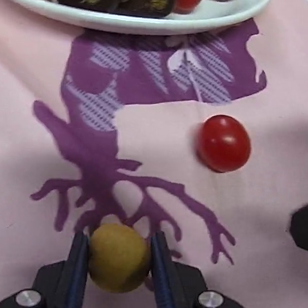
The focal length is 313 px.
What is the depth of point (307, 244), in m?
0.102
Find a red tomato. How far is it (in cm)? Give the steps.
Position in the image: (224, 143)
Edges: (211, 116), (233, 171)
Span in pixels = sqrt((233 - 211)^2 + (171 - 116)^2) = 59 px
Actual span ≈ 3.1 cm
Distance from the camera = focal length * actual span / span in pixels = 313 * 3.1 / 59 = 16.4 cm
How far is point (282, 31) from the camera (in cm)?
22.2
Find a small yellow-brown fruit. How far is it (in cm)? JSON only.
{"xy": [119, 258], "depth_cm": 11.2}
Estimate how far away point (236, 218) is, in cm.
16.3
